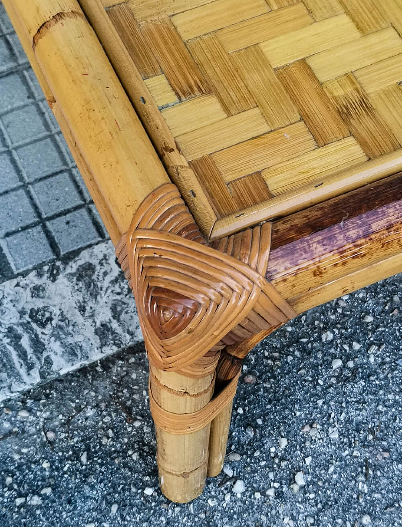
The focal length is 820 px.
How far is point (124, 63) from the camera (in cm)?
71.5
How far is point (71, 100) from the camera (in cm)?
66.8
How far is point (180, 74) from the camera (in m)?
0.726
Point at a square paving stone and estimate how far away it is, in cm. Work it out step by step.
Position in the image: (74, 230)
Opposite edges: (52, 232), (95, 229)
Apparent span = √((95 − 52)² + (232 − 229)²) = 43 px
Actual span ≈ 5.0 cm
Distance = focal length × actual span ÷ apparent span = 820 × 5.0 ÷ 43 = 95.3 cm
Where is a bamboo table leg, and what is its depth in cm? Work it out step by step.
Position in the image: (186, 447)
Opposite edges: (177, 373), (184, 502)
Apparent span = √((184 − 177)² + (502 − 373)²) = 129 px
Actual span ≈ 11.9 cm
Distance = focal length × actual span ÷ apparent span = 820 × 11.9 ÷ 129 = 75.6 cm
